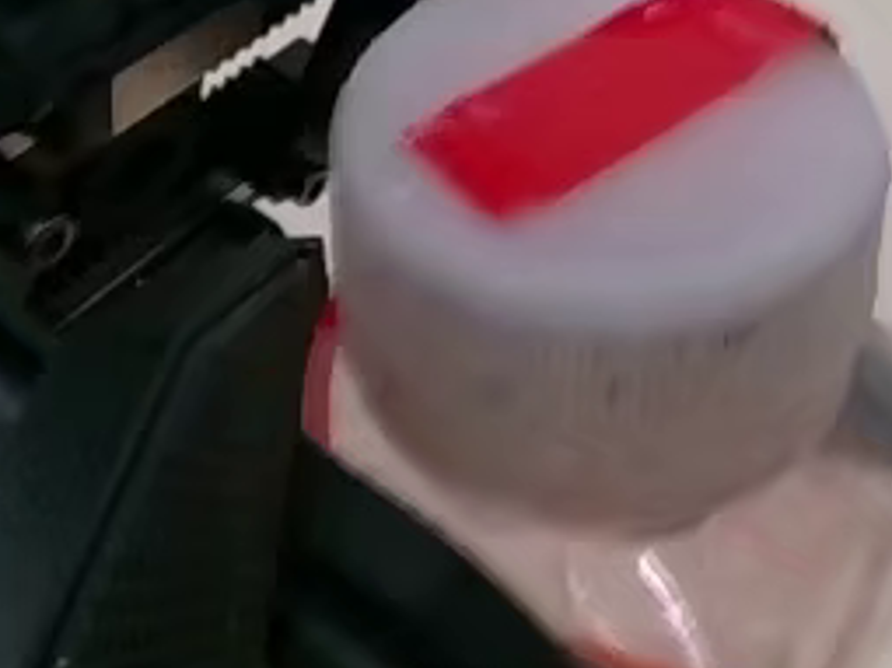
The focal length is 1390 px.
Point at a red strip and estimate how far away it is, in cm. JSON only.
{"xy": [617, 89], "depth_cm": 10.1}
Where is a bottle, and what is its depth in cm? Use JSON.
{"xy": [606, 358], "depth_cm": 9.9}
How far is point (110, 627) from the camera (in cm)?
6.2
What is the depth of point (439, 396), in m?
0.105
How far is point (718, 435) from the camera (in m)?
0.106
